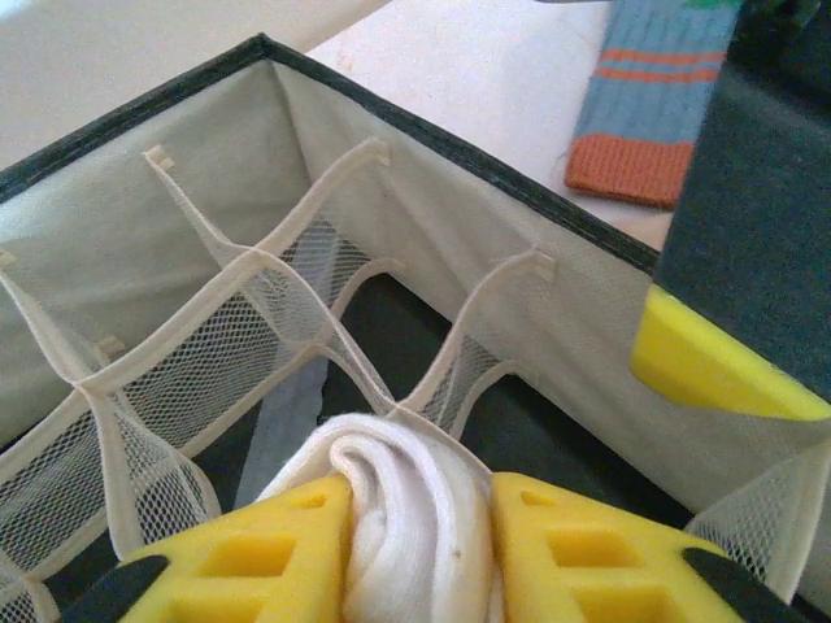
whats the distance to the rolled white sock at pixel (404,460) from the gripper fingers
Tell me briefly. My estimate: 0.011m.
